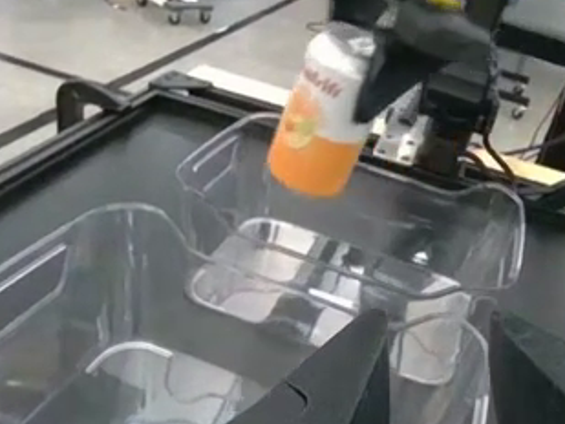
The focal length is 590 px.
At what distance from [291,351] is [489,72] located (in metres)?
0.39

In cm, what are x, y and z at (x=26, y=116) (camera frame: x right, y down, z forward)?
(-108.5, -41.2, 281.5)

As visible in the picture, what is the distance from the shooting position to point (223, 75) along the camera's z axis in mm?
931

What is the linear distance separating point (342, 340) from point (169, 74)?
2.661ft

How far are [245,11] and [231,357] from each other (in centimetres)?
454.2

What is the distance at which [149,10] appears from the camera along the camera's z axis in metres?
4.38

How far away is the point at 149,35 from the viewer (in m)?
3.93

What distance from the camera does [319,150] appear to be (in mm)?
433

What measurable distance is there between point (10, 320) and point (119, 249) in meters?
0.08

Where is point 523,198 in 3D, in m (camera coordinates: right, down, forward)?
(0.302, -0.018, 0.707)

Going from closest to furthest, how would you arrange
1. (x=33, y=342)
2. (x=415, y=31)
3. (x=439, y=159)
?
(x=415, y=31), (x=33, y=342), (x=439, y=159)

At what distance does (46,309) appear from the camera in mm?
370

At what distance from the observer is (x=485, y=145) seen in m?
0.70

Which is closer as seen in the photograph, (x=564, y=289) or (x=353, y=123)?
(x=353, y=123)

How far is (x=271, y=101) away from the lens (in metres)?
0.86

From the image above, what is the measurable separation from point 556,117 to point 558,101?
4.9cm

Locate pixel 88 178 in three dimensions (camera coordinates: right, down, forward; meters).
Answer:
(-0.188, -0.033, 0.633)

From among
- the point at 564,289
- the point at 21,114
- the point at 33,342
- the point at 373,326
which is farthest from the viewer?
the point at 21,114

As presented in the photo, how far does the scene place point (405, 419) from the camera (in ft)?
1.32

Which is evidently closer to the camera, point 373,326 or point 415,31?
point 373,326

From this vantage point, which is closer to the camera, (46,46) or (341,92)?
(341,92)

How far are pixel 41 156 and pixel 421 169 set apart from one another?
413mm

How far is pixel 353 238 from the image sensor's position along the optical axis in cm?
60.4
